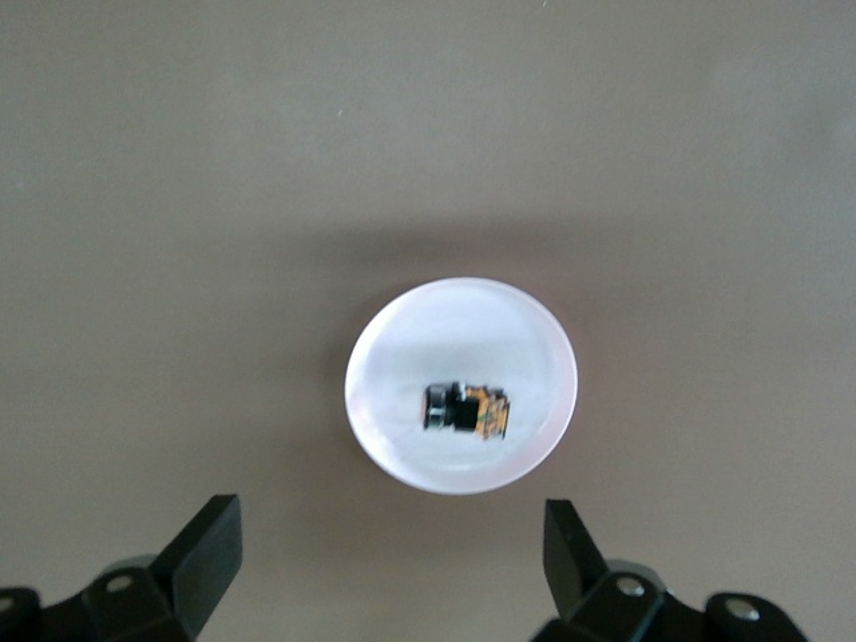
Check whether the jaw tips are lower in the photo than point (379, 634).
No.

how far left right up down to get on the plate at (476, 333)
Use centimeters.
5.0 cm right and 2.2 cm up in the gripper's frame.

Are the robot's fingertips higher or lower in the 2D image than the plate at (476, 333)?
In the 2D image, the robot's fingertips appear lower than the plate at (476, 333).

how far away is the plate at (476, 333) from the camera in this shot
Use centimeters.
Somewhere near 41.6 cm.

